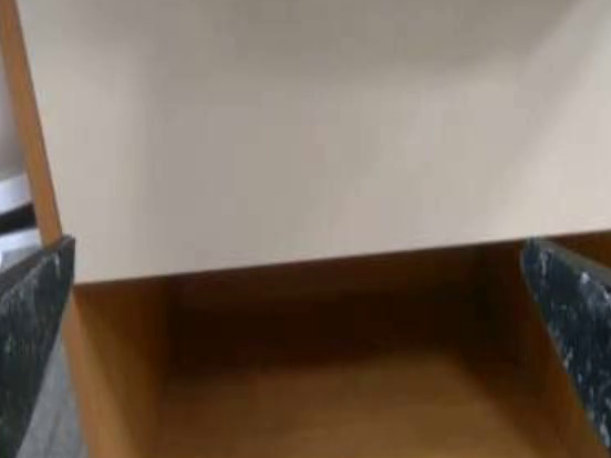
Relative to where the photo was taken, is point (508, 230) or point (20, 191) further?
point (20, 191)

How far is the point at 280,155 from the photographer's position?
28.1 cm

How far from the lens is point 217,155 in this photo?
0.905 feet

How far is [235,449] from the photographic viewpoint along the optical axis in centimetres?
49.4

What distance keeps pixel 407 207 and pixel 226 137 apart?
0.339 feet

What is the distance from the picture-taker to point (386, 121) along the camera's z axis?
0.28m

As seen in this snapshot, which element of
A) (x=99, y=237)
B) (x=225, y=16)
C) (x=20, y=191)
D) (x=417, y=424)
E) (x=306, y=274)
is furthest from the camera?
(x=20, y=191)

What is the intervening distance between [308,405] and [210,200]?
11.45 inches

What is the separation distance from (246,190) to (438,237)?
0.362 feet

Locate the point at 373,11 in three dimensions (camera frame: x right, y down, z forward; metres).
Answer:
(0.031, -0.076, 0.258)

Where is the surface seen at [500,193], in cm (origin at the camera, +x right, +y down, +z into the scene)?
(10.4, -1.4, 30.3)

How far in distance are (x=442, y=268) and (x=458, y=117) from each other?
409 millimetres

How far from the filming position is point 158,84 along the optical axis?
258 millimetres

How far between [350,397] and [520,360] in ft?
0.59

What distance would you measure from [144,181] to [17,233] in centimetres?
74.9

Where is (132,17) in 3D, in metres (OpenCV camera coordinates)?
(-0.080, -0.073, 0.245)

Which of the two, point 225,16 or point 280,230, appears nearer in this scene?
point 225,16

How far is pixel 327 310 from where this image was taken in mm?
644

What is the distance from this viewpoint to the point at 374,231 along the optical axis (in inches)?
12.10

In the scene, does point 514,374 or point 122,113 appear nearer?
point 122,113

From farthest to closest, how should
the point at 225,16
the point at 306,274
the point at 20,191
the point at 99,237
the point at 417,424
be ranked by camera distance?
the point at 20,191
the point at 306,274
the point at 417,424
the point at 99,237
the point at 225,16

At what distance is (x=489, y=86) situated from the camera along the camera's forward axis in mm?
279

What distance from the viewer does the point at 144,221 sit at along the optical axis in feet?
0.94
